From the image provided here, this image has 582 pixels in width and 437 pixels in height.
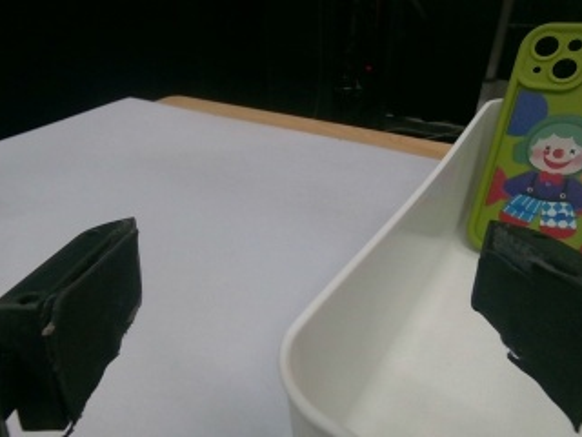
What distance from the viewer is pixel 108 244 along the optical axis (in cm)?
7.8

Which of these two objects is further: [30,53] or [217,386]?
[30,53]

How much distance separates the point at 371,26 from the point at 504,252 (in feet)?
6.74

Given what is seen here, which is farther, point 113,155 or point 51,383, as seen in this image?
point 113,155

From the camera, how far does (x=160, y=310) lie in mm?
248

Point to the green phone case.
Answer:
(564,137)

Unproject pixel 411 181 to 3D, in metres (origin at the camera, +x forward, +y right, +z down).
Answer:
(0.386, 0.115, -0.036)

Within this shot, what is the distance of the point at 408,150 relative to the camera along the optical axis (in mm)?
493

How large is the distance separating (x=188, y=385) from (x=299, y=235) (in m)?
0.14

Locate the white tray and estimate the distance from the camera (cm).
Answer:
(355,301), 14.3 cm

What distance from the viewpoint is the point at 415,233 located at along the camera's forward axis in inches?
7.52

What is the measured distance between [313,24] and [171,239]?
1392 mm

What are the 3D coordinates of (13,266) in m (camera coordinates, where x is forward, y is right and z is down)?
(0.287, -0.211, 0.037)

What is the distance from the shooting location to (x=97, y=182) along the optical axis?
15.61 inches

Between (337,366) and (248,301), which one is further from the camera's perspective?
(248,301)

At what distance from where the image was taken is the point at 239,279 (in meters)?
0.27

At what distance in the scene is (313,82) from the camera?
5.231 ft

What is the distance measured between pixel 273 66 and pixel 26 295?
5.509ft

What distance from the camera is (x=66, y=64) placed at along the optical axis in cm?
114.2
